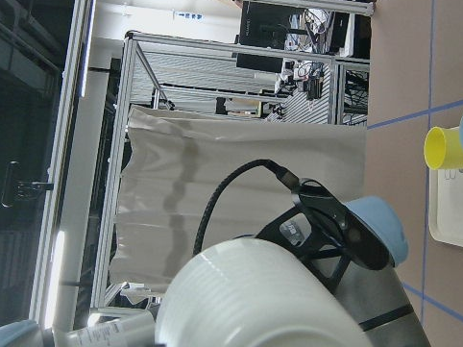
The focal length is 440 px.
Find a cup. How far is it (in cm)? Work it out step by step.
Pixel: (443, 152)
Edges: (454, 129), (455, 168)
Size in pixels = √((455 − 454)² + (168 − 129)²) = 39 px
Actual size ≈ 6.8 cm
Depth = focal length × actual size / size in pixels = 440 × 6.8 / 39 = 76.7 cm
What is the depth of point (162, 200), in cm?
189.6
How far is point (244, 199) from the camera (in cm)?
190.9
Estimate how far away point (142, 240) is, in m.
1.877
